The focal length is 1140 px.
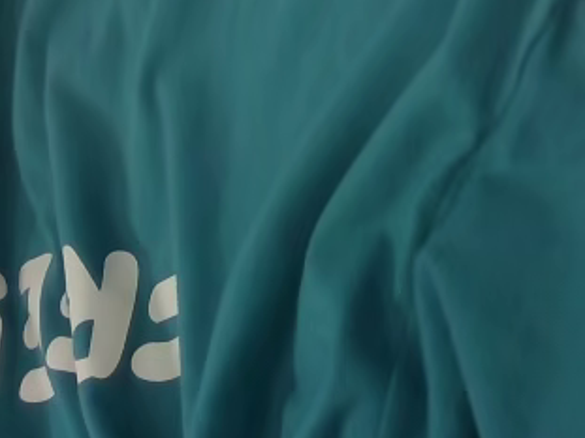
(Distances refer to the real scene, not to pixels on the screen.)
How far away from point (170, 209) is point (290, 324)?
7.5 centimetres

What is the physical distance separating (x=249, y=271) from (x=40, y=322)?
5.29 inches

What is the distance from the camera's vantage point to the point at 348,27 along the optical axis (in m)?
0.30

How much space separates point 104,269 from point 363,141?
127mm

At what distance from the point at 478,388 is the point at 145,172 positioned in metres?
0.17

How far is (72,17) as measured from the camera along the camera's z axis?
1.417ft

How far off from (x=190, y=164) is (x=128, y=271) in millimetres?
51

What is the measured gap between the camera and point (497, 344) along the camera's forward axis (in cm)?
23.6

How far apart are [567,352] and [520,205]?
0.121 feet

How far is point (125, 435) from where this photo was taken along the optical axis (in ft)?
1.15

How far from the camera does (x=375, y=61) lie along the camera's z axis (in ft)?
0.95

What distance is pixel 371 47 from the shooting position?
0.963 ft

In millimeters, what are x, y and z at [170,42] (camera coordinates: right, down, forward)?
(-40, -58, 374)

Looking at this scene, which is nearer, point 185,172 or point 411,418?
point 411,418

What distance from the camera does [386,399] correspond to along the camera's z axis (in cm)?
27.1

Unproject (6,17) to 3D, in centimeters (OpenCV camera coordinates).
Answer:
(-11.8, -8.3, 47.4)

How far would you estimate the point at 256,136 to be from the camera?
0.33 m

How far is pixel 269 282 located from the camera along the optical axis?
0.31m

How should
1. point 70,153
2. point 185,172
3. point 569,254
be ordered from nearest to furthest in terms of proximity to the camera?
point 569,254, point 185,172, point 70,153

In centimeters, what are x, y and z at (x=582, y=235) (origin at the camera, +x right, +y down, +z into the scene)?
(5.9, 0.3, 23.2)

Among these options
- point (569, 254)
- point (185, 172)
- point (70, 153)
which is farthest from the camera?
point (70, 153)

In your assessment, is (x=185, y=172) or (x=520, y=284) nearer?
(x=520, y=284)

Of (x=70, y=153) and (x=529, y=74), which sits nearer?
(x=529, y=74)
